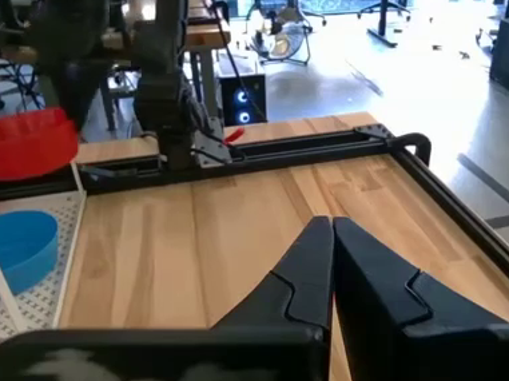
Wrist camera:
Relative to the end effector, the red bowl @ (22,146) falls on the left.
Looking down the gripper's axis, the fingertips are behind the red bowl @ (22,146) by 31.4 cm.
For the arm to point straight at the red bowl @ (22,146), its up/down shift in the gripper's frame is 7.8 cm down.
